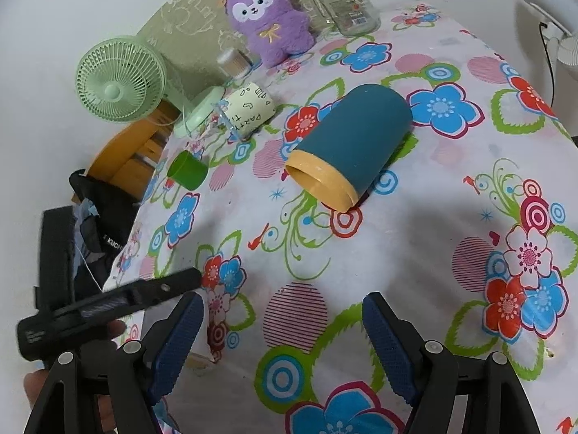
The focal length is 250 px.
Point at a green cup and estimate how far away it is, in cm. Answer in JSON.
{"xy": [187, 170], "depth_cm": 35.4}
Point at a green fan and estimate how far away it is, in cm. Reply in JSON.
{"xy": [124, 77], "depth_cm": 35.5}
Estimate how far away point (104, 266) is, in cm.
88.6
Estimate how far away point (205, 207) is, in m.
0.335
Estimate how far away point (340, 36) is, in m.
0.367
